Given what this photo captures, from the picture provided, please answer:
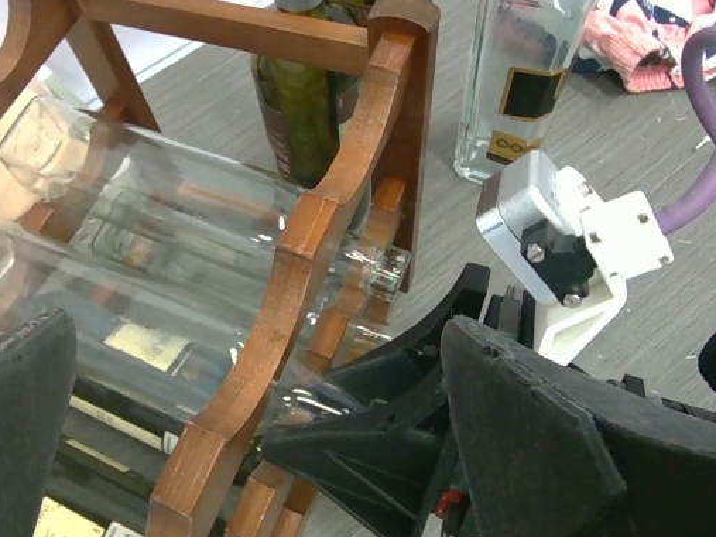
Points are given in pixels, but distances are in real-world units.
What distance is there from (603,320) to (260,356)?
116 millimetres

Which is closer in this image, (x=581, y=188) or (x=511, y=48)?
(x=581, y=188)

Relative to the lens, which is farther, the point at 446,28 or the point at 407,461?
the point at 446,28

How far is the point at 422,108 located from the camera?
31.4 cm

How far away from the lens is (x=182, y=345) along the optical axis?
0.288 meters

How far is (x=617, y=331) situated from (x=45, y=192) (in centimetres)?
41.8

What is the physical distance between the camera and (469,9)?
64.6cm

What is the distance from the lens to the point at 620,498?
80mm

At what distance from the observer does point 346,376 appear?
29.4 cm

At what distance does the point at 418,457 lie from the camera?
0.806ft

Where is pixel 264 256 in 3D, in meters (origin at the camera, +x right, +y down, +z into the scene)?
(-0.053, -0.007, 0.339)

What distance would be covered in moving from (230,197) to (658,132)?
40.3cm

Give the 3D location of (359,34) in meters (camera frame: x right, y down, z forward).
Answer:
(0.000, -0.111, 0.291)

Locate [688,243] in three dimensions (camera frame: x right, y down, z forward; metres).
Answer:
(0.253, -0.020, 0.515)

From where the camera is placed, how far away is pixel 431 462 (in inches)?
9.70

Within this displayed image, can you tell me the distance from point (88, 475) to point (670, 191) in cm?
49.4

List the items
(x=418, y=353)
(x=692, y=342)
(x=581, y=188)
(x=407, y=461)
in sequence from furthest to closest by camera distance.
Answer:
(x=692, y=342)
(x=418, y=353)
(x=407, y=461)
(x=581, y=188)

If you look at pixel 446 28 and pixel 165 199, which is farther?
pixel 446 28

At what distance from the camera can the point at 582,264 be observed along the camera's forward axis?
19.7 cm

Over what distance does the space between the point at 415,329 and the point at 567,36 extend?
22.3 cm

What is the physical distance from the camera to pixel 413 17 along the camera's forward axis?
0.871 ft

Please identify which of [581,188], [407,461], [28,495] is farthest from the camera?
[407,461]

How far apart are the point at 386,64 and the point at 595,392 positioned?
0.196 metres
